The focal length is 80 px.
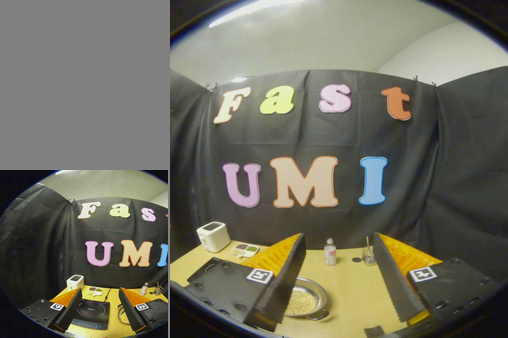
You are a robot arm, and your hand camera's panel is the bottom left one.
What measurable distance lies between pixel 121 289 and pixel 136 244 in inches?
26.34

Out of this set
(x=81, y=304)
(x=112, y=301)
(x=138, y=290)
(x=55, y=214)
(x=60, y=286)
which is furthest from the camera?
(x=60, y=286)

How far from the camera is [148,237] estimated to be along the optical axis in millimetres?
527

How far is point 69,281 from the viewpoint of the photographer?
0.665 metres

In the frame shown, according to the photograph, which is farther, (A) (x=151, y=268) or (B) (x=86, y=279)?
(B) (x=86, y=279)

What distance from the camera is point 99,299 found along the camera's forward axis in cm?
56.9

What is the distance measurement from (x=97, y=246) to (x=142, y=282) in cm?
69.9

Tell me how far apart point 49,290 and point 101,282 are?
24.42 inches

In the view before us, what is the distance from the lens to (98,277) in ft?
2.570

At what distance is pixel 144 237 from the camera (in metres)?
0.544

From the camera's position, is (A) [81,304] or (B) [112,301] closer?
(A) [81,304]

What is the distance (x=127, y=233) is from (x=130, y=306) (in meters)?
0.740

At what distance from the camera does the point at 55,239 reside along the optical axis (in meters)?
0.808

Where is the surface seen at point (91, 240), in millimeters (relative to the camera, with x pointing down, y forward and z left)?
(-161, 790, -76)

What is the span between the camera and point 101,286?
2.559 ft

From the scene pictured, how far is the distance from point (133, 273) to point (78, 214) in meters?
1.054

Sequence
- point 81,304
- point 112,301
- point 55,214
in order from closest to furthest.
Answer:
point 81,304, point 112,301, point 55,214

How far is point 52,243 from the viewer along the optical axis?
0.777 m

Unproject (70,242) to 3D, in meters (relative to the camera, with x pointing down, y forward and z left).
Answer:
(-0.162, 0.902, 0.169)

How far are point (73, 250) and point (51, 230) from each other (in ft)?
1.215

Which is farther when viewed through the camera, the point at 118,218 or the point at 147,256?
the point at 118,218

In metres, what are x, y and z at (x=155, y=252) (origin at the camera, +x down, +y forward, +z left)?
(-0.023, 0.503, -0.727)

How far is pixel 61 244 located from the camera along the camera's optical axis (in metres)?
0.902
